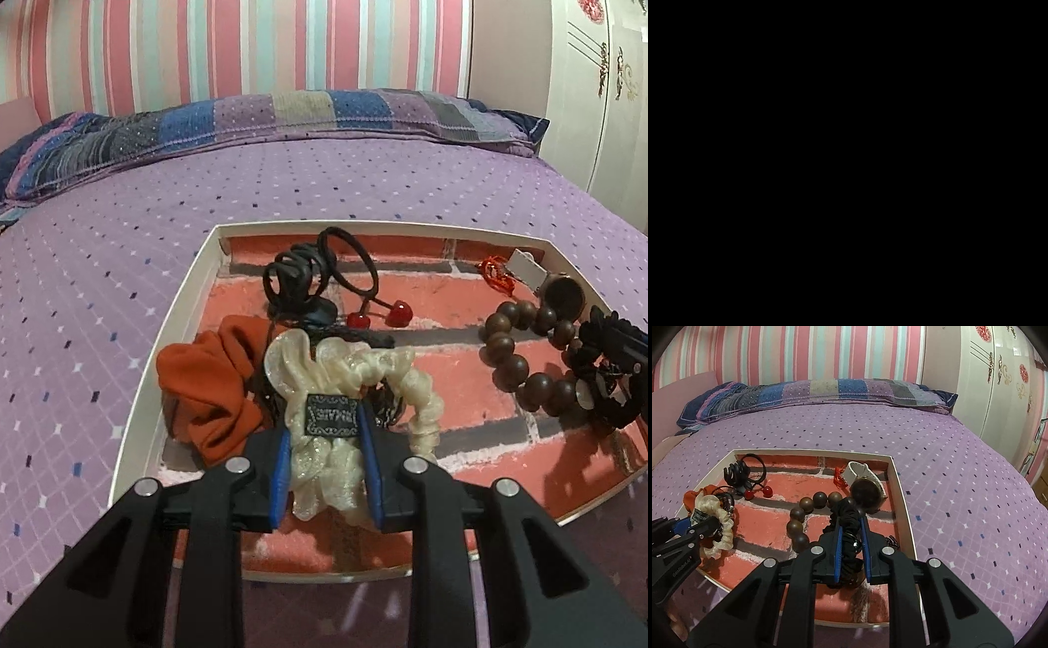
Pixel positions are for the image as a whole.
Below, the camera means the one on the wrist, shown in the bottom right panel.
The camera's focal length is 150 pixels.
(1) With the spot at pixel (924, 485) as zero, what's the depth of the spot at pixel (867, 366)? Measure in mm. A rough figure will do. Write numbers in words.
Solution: eight hundred seventy-nine millimetres
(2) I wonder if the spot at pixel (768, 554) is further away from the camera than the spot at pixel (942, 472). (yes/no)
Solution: no
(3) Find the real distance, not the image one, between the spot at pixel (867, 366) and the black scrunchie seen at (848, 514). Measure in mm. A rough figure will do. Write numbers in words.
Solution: one thousand five hundred fifteen millimetres
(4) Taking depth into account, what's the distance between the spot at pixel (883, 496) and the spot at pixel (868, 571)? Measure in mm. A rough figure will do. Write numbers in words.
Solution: one hundred twenty-nine millimetres
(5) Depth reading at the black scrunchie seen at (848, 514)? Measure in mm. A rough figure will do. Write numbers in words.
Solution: one hundred twenty-two millimetres
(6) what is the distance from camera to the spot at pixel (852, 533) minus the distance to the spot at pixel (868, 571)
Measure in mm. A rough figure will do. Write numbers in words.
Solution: forty-seven millimetres
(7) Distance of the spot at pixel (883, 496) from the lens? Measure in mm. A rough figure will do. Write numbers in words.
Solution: one hundred eighty-five millimetres
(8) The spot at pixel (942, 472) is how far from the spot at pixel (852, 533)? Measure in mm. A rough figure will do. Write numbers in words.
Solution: two hundred sixty-four millimetres
